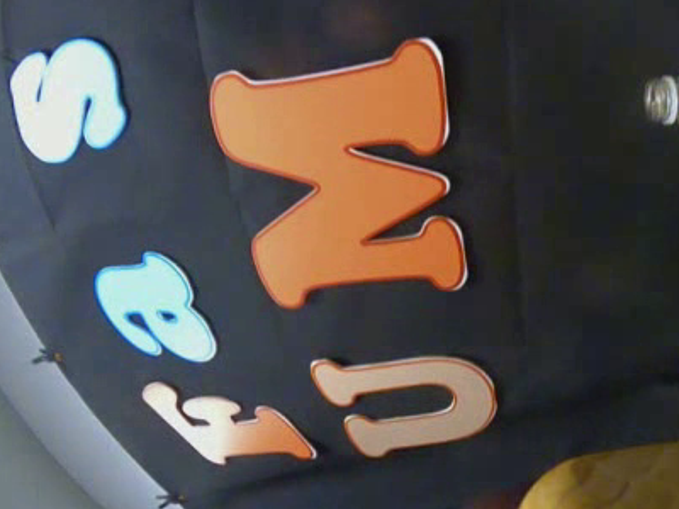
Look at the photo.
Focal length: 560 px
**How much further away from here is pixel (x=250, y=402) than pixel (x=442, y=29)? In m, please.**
approx. 0.391 metres

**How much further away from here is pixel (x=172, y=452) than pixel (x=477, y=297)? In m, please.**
approx. 0.330 metres

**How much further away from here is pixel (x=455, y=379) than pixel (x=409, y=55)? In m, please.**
approx. 0.243 metres

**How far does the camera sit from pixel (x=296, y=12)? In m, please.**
approx. 0.577 metres

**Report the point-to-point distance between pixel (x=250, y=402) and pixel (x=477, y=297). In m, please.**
approx. 0.473 metres

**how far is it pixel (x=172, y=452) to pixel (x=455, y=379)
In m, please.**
approx. 0.651 metres

